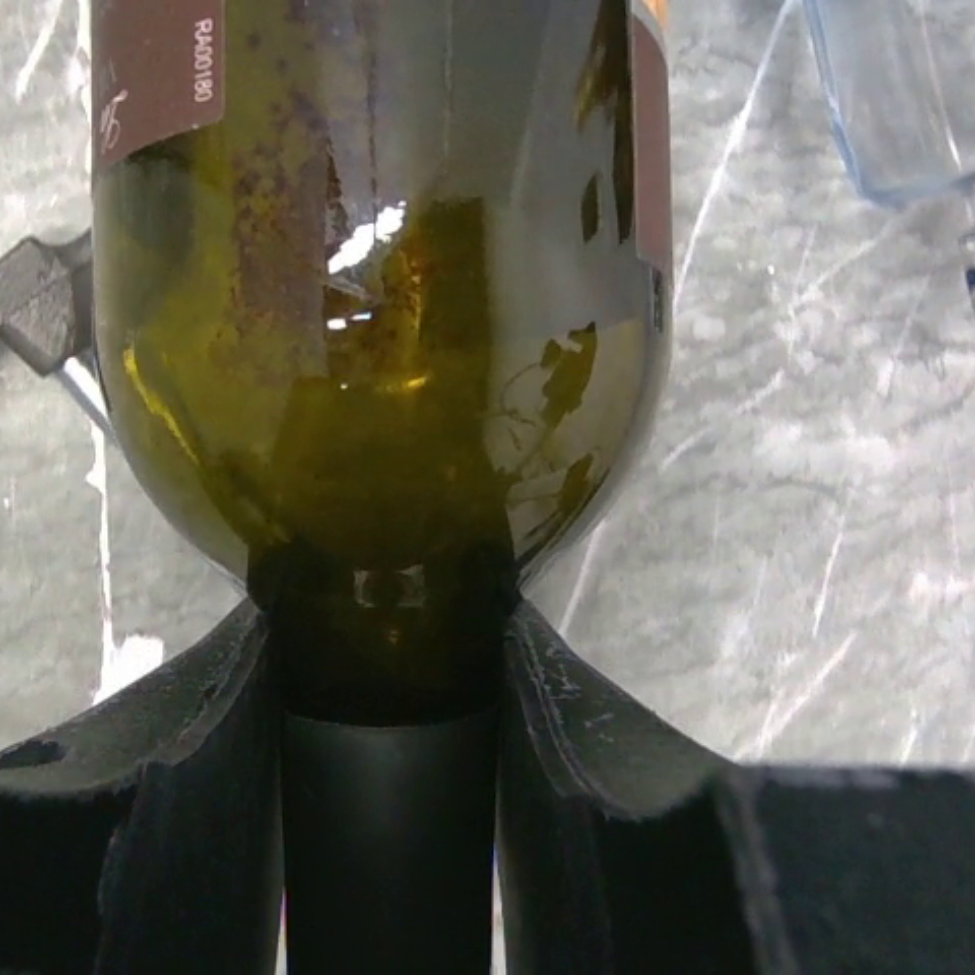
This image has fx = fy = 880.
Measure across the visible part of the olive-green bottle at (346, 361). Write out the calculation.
Physical size ≈ 6.7 cm
Edges: (100, 361), (665, 361)
Apparent size = 665 − 100 = 565 px
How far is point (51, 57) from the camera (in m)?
0.18
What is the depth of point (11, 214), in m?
0.18
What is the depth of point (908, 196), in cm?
19.7
